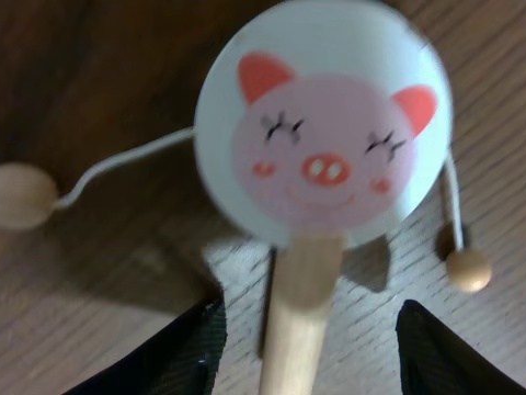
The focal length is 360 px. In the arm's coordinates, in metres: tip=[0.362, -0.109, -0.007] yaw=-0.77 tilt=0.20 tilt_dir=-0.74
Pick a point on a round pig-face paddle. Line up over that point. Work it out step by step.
Round pig-face paddle: pixel (323, 115)
Going straight down, the gripper lands at: (308, 326)
Offset right in the picture ~ 0.001 m
Offset up in the picture ~ 0.058 m
Picture right, in the arm's axes = (cos(yaw), sin(yaw)) = (cos(-0.77), sin(-0.77)) = (0.718, -0.696)
Picture up, in the arm's axes = (-sin(yaw), cos(yaw)) = (0.696, 0.718)
Move = offset right * picture right + offset up * picture up = 0.001 * (0.718, -0.696) + 0.058 * (0.696, 0.718) = (0.041, 0.041) m
Target = tip + move = (0.362, -0.109) + (0.041, 0.041) = (0.403, -0.068) m
Distance to move = sqrt(0.041**2 + 0.041**2) = 0.058 m
Lined up already (within 0.02 m)? 0.058 >= 0.02, so no
